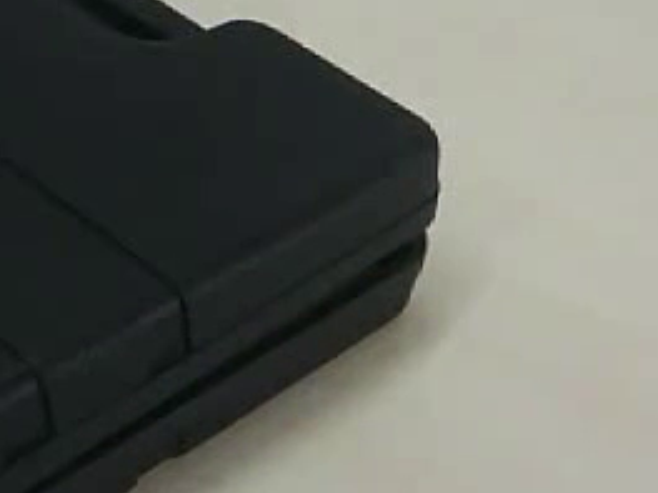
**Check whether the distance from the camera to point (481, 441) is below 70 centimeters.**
yes

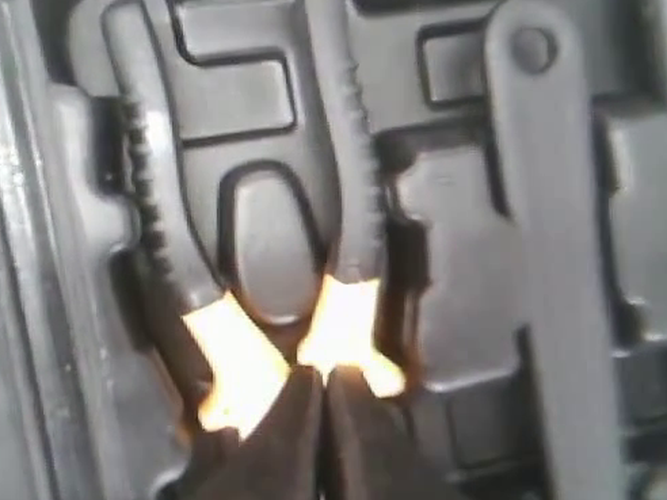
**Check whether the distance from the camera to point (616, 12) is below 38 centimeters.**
yes

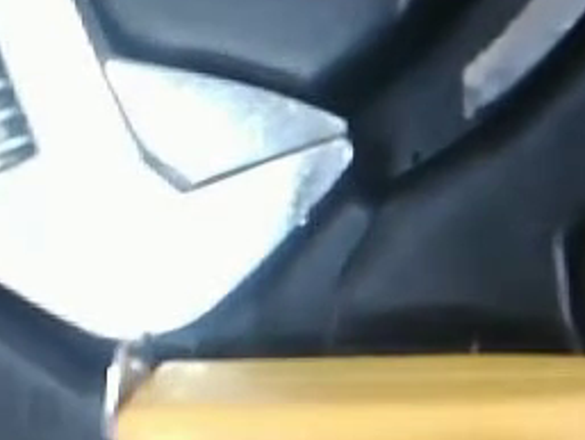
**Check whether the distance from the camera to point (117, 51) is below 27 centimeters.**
yes

